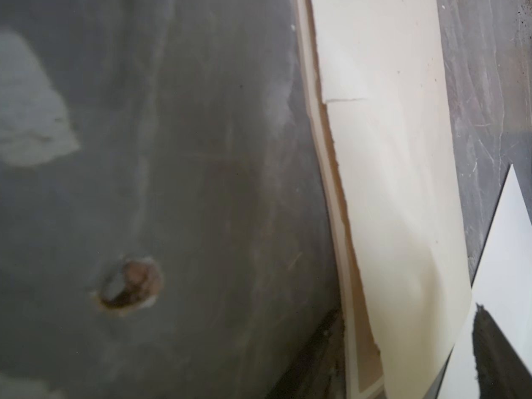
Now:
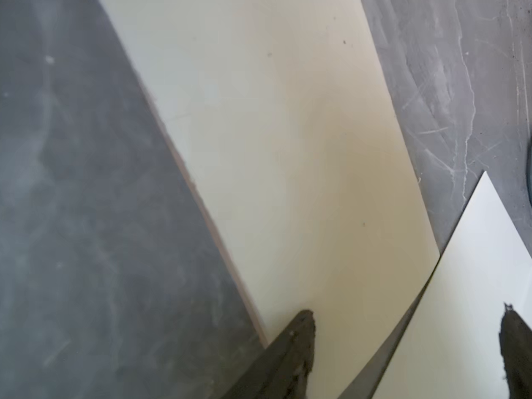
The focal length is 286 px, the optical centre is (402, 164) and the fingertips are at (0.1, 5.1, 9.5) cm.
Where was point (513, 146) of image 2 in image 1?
[524, 147]
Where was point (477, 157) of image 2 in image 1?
[506, 151]
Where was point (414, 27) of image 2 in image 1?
[471, 38]
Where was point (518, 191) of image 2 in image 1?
[528, 185]
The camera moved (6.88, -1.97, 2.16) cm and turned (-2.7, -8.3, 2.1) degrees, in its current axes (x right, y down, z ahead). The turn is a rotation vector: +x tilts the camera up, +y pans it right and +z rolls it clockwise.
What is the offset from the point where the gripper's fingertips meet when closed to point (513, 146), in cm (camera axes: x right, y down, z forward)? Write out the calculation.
In image 1: (524, 147)
Lens distortion: small
Without the rotation = (524, 147) rotated by (2.7, 8.3, -2.1) degrees = (576, 126)
Parallax in x = 576 - 513 = 63 px
Pixels from centre = 576 - 402 = 174 px
Depth = (focal length × move right - pixels from centre × move ahead) / parallax = (286 × 6.88 - 174 × 2.16) / 63 = (1967.68 - 375.84) / 63 = 1591.84 / 63 = 25.3 cm
Right of the camera ≈ 9.7 cm
Down from the camera ≈ -1.4 cm
Offset = (right, down, depth) - fingertips = (9.7, -1.4, 25.3) - (0.1, 5.1, 9.5) = (9.6, -6.5, 15.8) cm
Between the fingers? no
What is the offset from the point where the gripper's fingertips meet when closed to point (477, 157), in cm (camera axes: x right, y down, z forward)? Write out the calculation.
In image 1: (506, 151)
Lens distortion: small
Without the rotation = (506, 151) rotated by (2.7, 8.3, -2.1) degrees = (556, 131)
Parallax in x = 556 - 477 = 79 px
Pixels from centre = 556 - 402 = 154 px
Depth = (focal length × move right - pixels from centre × move ahead) / parallax = (286 × 6.88 - 154 × 2.16) / 79 = (1967.68 - 332.64) / 79 = 1635.04 / 79 = 20.7 cm
Right of the camera = (x - centre x) × depth / focal length = (477 - 402) × 20.7 / 286 = 5.4 cm
Down from the camera = (y - centre y) × depth / focal length = (157 - 164) × 20.7 / 286 = -0.5 cm
Offset = (right, down, depth) - fingertips = (5.4, -0.5, 20.7) - (0.1, 5.1, 9.5) = (5.3, -5.6, 11.2) cm
Between the fingers? no
